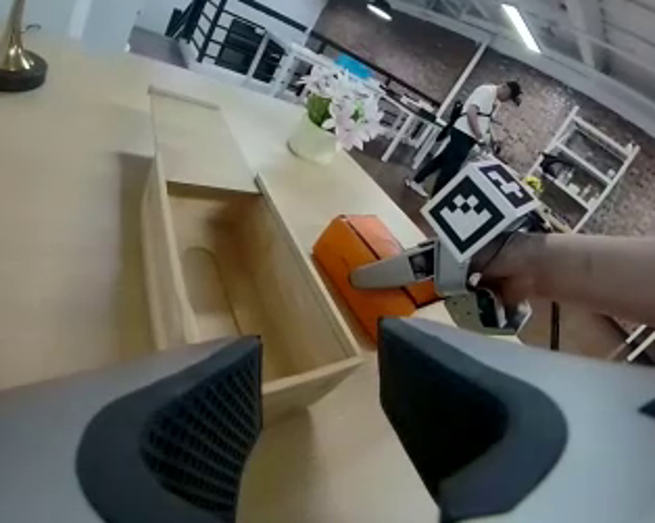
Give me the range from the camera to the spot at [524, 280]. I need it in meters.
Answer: around 0.276 m
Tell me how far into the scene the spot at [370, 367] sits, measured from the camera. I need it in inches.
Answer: around 13.5 in
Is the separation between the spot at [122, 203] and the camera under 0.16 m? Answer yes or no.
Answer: no
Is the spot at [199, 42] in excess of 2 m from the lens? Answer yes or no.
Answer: yes
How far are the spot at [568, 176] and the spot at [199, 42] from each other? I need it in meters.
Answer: around 5.188 m
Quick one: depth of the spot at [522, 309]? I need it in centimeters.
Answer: around 29.5 cm
